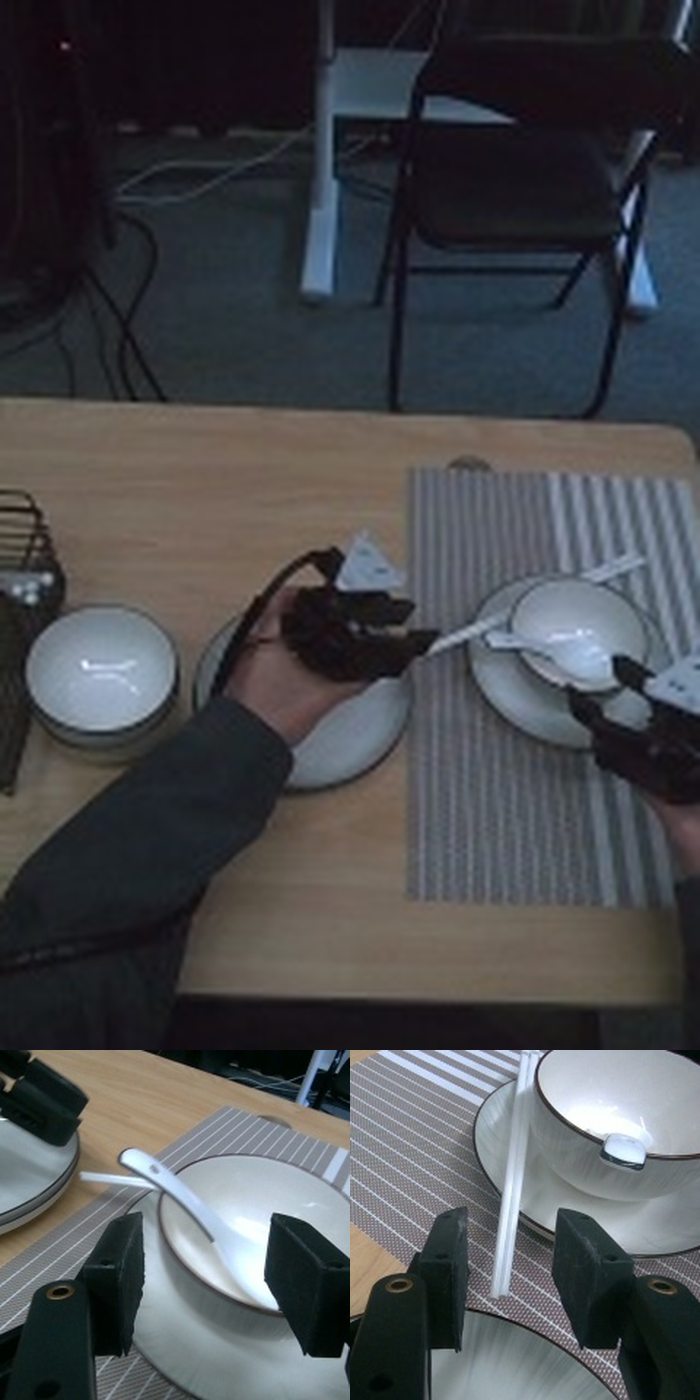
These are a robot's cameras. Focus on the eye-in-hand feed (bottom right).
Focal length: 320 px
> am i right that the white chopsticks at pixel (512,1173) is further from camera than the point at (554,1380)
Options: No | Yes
Yes
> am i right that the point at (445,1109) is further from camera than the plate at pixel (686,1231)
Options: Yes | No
Yes
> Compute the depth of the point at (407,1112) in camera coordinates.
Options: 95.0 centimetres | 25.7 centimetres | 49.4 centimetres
25.7 centimetres
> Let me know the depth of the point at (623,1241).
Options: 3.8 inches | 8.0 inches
8.0 inches
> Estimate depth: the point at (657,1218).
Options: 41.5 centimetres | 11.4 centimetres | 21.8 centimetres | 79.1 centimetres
21.8 centimetres
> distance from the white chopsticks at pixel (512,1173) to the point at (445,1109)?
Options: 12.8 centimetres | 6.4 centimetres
12.8 centimetres
